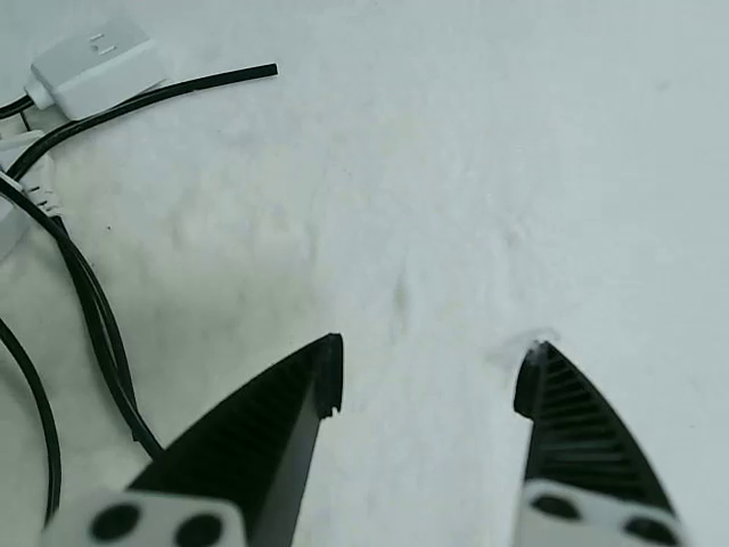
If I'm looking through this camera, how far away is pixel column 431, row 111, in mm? About 251mm from the camera.
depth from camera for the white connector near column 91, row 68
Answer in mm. I'd estimate 219mm.
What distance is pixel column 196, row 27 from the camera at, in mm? 250mm, roughly.
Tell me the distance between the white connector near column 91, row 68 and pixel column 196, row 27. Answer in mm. I get 56mm.
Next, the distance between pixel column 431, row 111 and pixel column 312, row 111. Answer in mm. About 57mm, straight-line.
